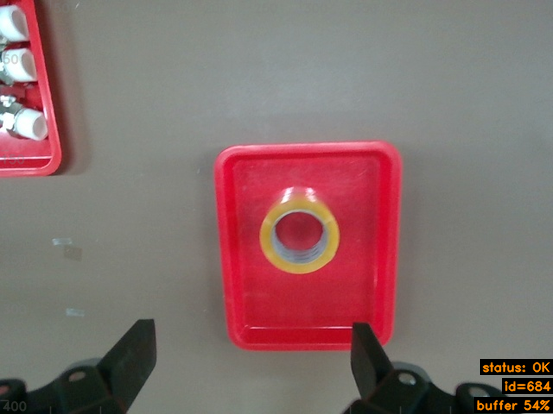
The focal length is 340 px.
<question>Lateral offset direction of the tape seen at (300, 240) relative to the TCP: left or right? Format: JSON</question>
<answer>{"estimate": "right"}</answer>
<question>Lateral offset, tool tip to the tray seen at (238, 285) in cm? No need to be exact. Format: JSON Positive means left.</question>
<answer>{"left_cm": 5}</answer>
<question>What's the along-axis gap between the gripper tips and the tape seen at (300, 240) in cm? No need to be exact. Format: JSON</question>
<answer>{"estimate_cm": 36}</answer>
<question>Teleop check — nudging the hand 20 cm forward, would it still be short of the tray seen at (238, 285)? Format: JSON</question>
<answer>{"estimate": true}</answer>
